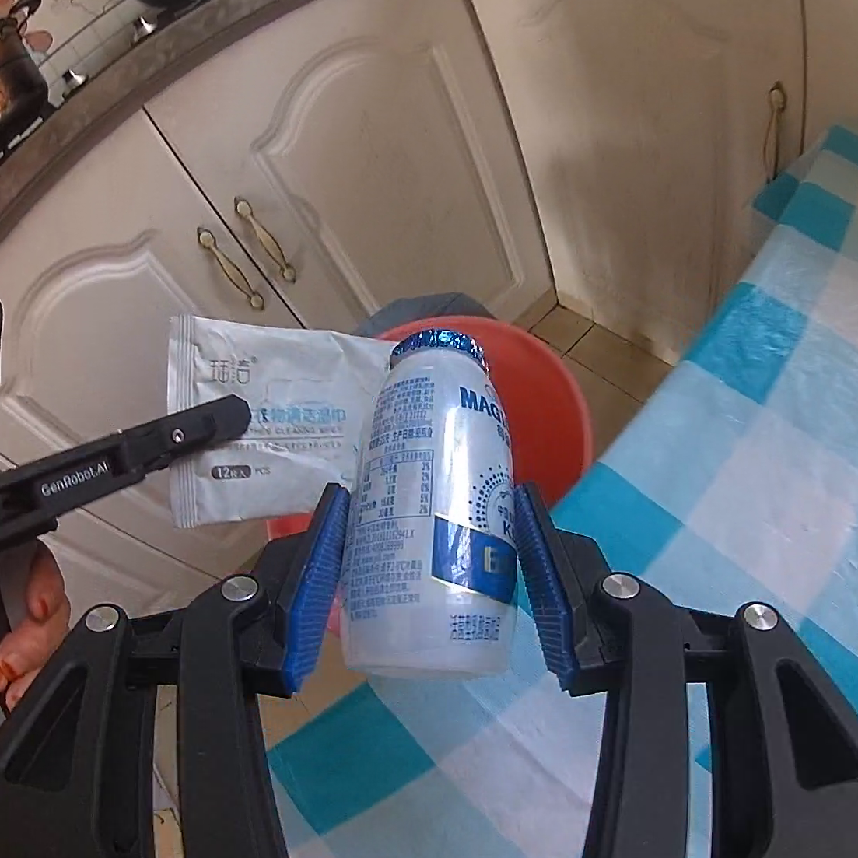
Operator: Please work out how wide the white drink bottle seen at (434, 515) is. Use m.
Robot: 0.037m, roughly.
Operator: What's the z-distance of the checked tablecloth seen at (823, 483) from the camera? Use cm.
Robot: It's about 12.5cm away.
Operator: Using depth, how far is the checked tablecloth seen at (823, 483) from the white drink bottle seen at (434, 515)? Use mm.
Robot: They're about 139mm apart.
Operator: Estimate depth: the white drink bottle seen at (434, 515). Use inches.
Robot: 3.8in.
